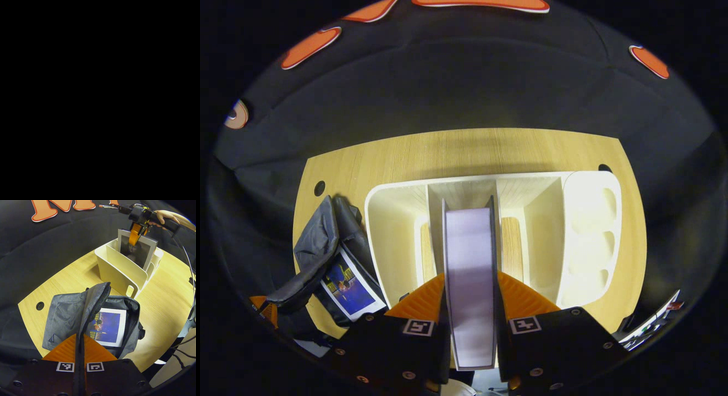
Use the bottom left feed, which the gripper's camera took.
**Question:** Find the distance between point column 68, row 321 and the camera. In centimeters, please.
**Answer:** about 39.9 cm

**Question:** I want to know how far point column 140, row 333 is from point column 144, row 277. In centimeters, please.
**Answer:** about 26.0 cm

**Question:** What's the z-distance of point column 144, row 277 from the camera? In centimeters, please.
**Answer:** about 38.2 cm

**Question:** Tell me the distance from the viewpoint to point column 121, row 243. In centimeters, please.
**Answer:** about 35.4 cm

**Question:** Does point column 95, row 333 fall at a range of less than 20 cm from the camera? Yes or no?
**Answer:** no

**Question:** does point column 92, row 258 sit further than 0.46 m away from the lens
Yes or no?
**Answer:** yes

